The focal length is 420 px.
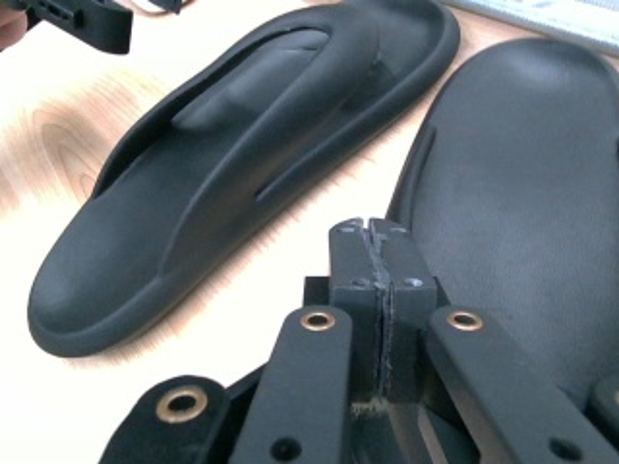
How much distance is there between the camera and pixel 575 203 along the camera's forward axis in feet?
0.513

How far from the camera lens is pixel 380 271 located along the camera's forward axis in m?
0.085

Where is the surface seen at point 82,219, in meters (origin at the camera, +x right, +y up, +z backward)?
(-0.127, 0.007, -0.241)

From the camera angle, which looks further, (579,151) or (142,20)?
(142,20)

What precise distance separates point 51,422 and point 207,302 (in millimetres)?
97

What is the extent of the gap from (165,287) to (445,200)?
136 mm

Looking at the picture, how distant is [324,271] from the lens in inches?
8.11

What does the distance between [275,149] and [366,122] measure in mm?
55

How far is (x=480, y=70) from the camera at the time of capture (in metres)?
0.192

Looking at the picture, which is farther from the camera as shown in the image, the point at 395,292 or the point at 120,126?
the point at 120,126

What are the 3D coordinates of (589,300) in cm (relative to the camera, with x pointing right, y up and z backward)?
(9.9, -2.4, -14.3)

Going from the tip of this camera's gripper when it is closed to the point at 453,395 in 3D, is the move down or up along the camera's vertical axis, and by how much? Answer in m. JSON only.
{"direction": "down", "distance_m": 0.018}

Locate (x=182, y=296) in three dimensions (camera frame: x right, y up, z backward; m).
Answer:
(-0.063, -0.032, -0.213)

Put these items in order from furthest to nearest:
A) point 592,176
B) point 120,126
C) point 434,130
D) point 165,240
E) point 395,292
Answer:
point 120,126 → point 165,240 → point 434,130 → point 592,176 → point 395,292

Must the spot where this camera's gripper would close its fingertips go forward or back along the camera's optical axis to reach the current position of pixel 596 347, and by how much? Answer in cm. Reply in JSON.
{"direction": "forward", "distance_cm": 2.3}

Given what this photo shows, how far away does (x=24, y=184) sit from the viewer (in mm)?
324

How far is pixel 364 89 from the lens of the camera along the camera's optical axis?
0.747ft

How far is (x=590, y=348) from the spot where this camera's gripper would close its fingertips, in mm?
88

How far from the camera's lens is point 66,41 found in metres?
0.418

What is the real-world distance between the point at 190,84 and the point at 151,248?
0.288 ft

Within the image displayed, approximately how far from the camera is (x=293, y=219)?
0.747 feet

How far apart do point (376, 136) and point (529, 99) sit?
0.269 feet

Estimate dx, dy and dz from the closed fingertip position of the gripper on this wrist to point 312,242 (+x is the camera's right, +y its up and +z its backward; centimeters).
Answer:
(-1.3, 0.1, -10.5)

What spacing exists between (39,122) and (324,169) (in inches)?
10.95

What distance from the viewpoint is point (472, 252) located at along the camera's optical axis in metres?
0.165

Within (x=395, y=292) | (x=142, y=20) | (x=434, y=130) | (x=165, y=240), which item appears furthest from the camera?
(x=142, y=20)

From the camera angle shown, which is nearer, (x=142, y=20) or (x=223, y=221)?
(x=223, y=221)
